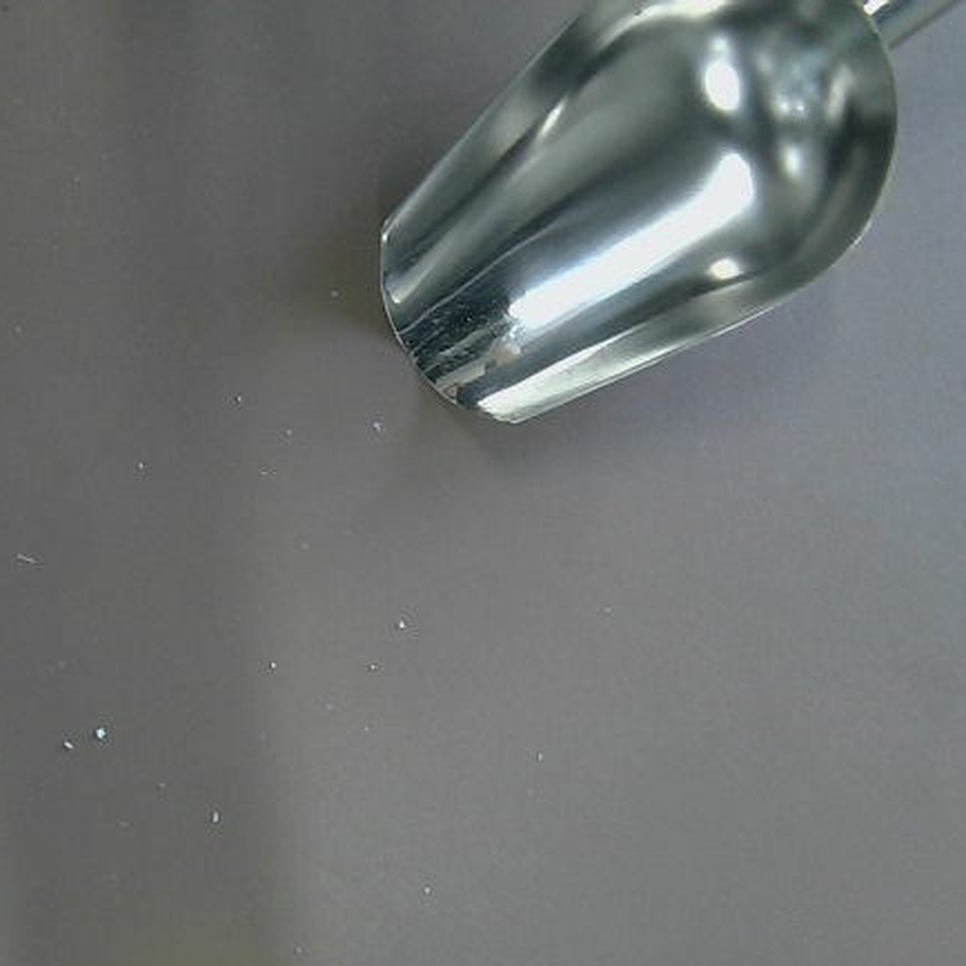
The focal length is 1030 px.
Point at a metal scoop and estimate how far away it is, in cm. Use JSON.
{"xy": [651, 201], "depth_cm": 29.2}
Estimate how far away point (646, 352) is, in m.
0.301
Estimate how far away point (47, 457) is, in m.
0.324
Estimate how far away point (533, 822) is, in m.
0.332
